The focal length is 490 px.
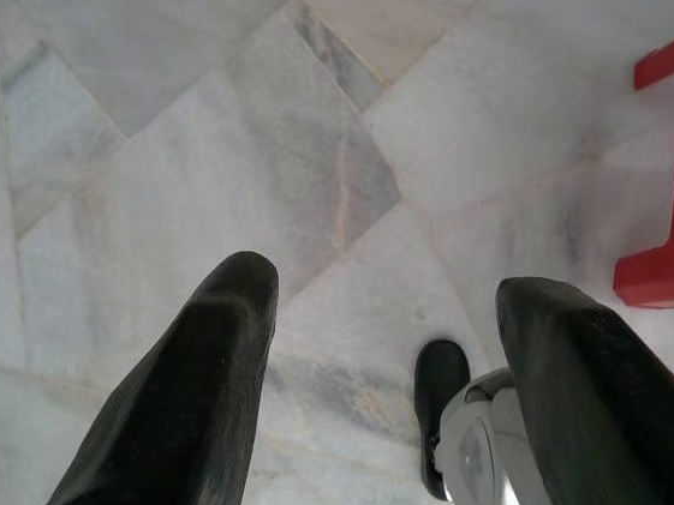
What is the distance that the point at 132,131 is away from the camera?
717 millimetres

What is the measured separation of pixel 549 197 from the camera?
2.108 feet

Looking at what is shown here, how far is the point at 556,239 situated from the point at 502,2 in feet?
1.115

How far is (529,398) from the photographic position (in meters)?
0.088

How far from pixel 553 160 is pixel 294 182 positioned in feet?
1.157

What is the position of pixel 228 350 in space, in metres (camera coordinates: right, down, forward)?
(-0.015, 0.014, 0.067)

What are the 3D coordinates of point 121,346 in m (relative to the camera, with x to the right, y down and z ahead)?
(-0.301, 0.132, 0.691)

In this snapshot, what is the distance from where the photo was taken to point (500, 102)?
2.170 feet

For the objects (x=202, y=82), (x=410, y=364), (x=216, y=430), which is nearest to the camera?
(x=216, y=430)

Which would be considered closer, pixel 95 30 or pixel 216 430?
pixel 216 430

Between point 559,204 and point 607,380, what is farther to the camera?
point 559,204

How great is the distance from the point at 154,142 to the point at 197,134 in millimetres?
65

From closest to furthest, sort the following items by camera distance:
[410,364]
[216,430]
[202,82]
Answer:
[216,430]
[410,364]
[202,82]

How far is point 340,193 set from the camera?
0.673 metres

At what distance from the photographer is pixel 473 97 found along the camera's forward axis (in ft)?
2.185

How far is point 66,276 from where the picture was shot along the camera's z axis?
70.8 cm

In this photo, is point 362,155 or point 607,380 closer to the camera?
point 607,380

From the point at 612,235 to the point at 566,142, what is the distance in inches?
5.48

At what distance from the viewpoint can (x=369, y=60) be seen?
68.5cm

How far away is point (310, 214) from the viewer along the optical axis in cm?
67.5

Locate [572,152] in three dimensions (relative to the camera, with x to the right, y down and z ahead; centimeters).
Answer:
(31.7, -13.4, 64.5)

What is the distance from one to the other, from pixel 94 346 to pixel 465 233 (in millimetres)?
539

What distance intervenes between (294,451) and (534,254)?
412 mm
